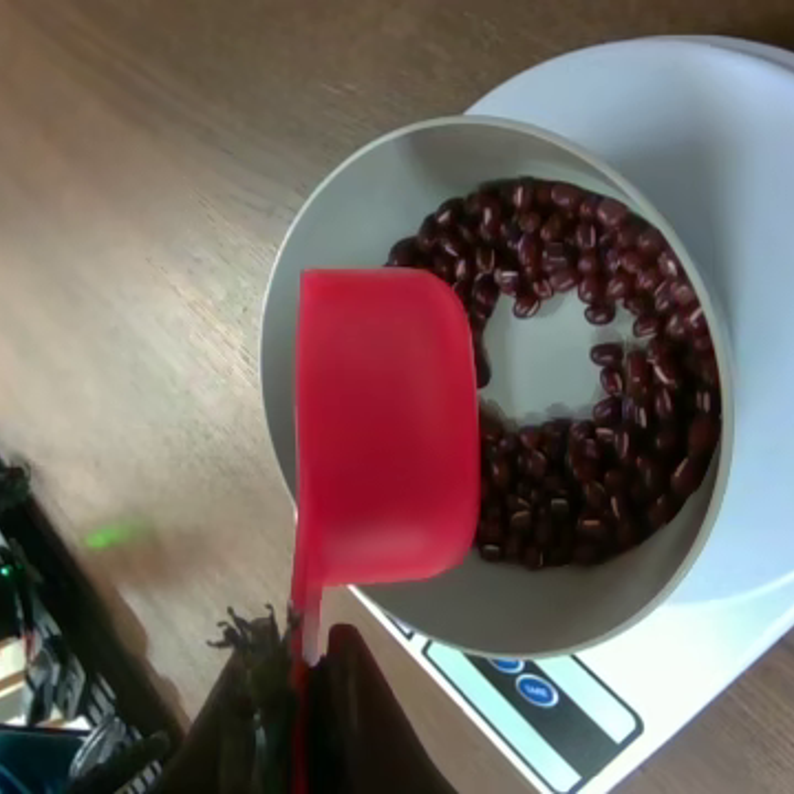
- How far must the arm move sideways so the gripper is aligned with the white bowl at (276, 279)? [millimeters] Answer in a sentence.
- Compared with the fingertips, the white bowl at (276, 279) sits off to the side by 11 millimeters left.
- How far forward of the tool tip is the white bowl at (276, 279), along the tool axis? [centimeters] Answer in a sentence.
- Looking down the gripper's axis, the fingertips are behind the white bowl at (276, 279) by 11.4 centimeters.
